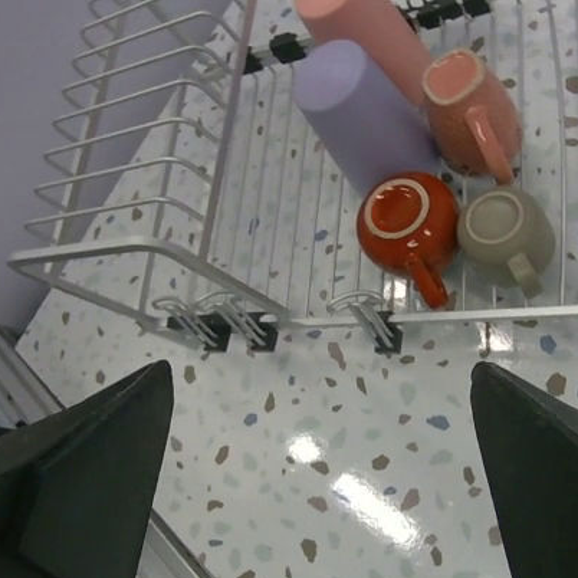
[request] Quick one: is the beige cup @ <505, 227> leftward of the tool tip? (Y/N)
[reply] N.
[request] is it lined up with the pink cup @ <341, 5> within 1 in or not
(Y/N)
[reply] N.
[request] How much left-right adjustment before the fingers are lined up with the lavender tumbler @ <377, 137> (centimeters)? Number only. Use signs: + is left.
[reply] -4.0
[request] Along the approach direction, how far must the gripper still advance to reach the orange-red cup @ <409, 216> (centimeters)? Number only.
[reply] 23.8
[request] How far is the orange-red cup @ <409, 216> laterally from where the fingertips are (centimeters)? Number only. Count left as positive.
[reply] -6.2
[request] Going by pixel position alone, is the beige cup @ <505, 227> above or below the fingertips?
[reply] Above.
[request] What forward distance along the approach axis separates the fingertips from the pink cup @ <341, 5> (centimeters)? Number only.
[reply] 36.3
